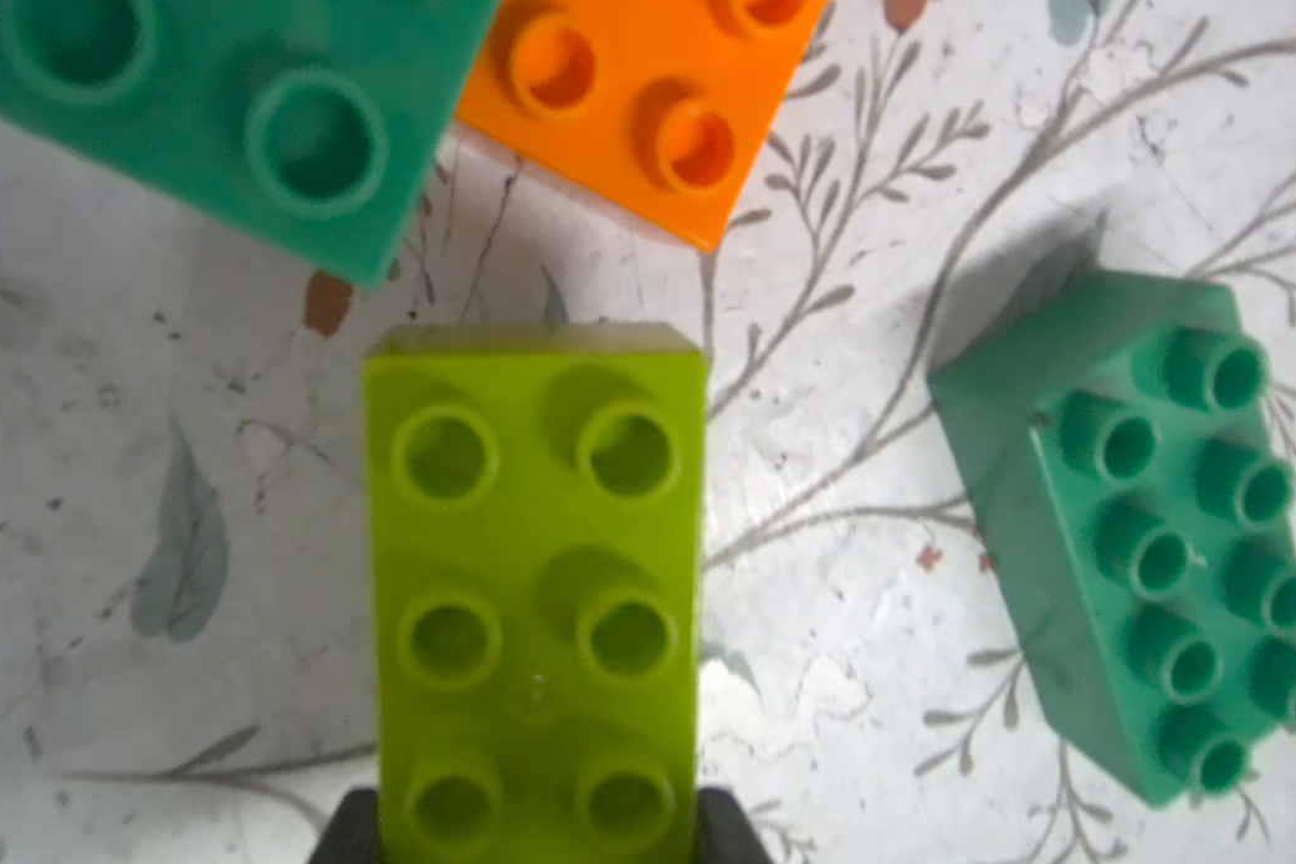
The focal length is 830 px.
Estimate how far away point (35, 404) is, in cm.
9.5
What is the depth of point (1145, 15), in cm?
11.0
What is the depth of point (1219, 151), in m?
0.116
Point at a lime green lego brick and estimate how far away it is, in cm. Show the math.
Location: (538, 436)
Edge pixels: (376, 669), (694, 667)
Size in the image = √((694 − 376)² + (669 − 667)²) = 318 px
Real size ≈ 2.9 cm
Depth = focal length × real size / size in the image = 830 × 2.9 / 318 = 7.6 cm
